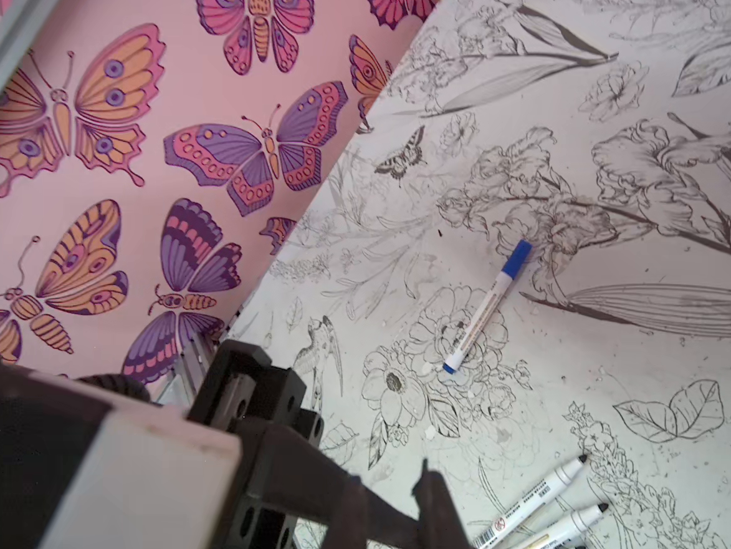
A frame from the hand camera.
The spot at pixel [222, 242] appears at a camera distance of 71.2 cm.
As far as I can tell, the spot at pixel [719, 472] is 25.5 cm from the camera.
The distance between the camera and the spot at pixel [695, 264] comes out to 30.0 cm.
The spot at pixel [354, 238] sits 57.2 cm from the camera.
